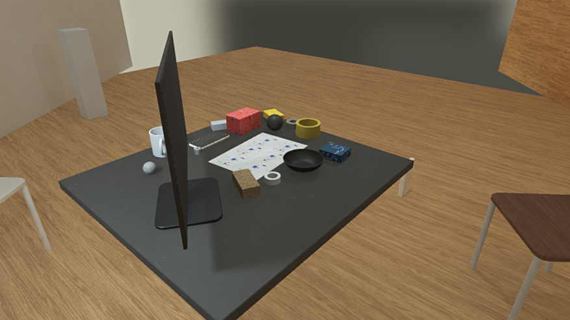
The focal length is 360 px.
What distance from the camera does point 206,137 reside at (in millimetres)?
1370

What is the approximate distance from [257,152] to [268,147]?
5.2 centimetres

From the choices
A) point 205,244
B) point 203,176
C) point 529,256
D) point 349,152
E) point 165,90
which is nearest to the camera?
point 165,90

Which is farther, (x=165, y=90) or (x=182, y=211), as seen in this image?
(x=182, y=211)

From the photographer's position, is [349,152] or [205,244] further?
[349,152]

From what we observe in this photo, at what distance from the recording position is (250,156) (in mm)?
1245

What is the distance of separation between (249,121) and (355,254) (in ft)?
3.42

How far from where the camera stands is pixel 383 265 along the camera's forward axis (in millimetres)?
1929

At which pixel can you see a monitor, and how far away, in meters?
[199, 188], 1.048 meters

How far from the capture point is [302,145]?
132.2cm

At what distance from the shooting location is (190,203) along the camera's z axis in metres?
0.98

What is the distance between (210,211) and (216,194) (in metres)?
0.08

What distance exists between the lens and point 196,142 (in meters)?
1.33

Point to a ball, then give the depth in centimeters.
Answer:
(274, 122), 140.2 centimeters

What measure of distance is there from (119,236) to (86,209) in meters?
0.19

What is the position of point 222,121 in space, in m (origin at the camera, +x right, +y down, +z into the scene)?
(-0.253, -0.155, 1.461)

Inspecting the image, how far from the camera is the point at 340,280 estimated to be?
6.016 ft

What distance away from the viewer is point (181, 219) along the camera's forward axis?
0.69m

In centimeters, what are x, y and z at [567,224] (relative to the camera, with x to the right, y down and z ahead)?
(117.7, 26.8, 150.4)
